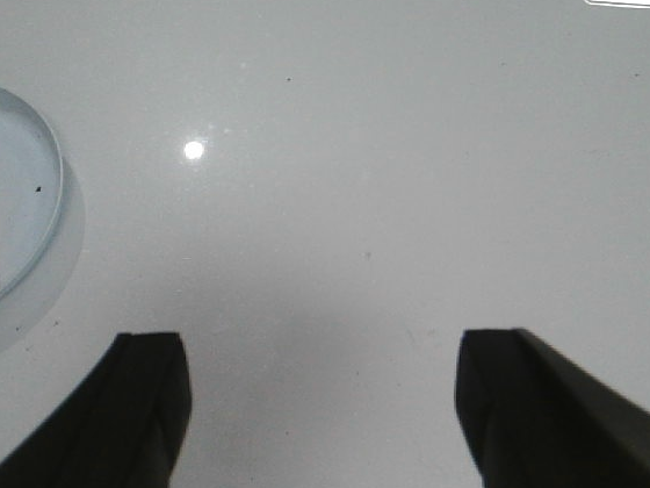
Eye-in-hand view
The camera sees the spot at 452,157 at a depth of forty-one centimetres.
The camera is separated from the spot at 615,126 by forty-two centimetres.
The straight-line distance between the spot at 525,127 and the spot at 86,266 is thirty-two centimetres.
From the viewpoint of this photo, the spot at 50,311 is thirty-six centimetres away.
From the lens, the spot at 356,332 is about thirty-six centimetres away.
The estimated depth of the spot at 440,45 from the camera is forty-four centimetres.
